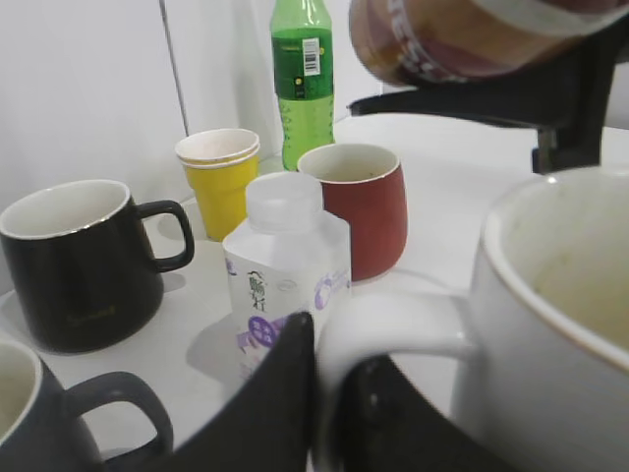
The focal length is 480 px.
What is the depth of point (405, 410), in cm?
7.6
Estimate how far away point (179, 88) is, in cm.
47.6
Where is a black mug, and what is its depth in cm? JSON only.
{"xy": [79, 261], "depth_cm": 29.6}
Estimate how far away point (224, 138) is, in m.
0.443
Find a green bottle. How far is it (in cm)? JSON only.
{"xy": [300, 75], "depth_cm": 46.9}
